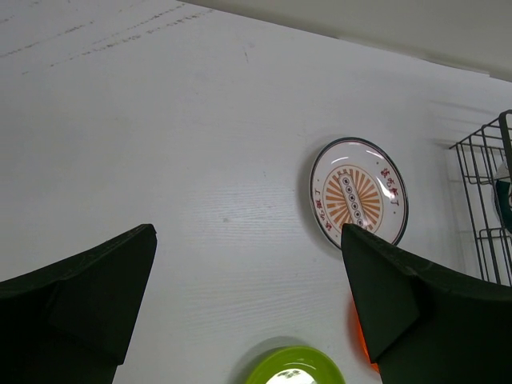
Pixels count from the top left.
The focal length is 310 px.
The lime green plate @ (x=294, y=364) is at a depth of 37 centimetres.
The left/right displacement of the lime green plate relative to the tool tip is 5 centimetres right.
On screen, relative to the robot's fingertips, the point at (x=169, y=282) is lower.
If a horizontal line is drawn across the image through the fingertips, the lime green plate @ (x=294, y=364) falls below it.
